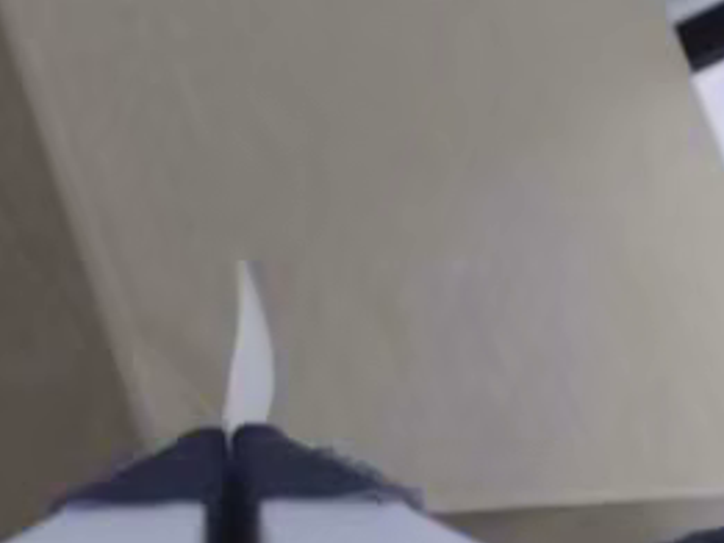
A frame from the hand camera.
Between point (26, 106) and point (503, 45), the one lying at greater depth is point (503, 45).
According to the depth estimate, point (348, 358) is 23.3 centimeters from the camera.
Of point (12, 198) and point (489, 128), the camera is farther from point (489, 128).
